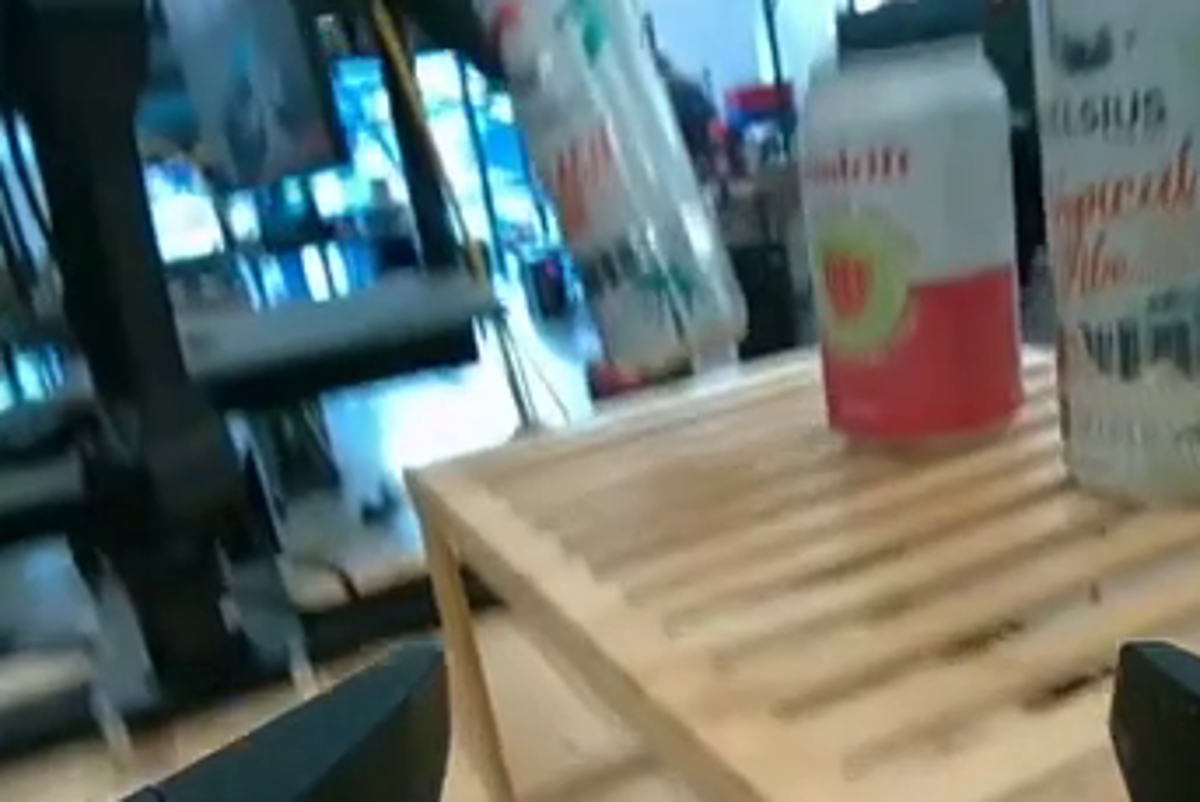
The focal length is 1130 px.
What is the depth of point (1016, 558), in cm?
27.7
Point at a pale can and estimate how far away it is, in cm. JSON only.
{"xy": [561, 12], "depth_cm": 40.6}
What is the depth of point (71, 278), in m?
0.595
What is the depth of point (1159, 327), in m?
0.271
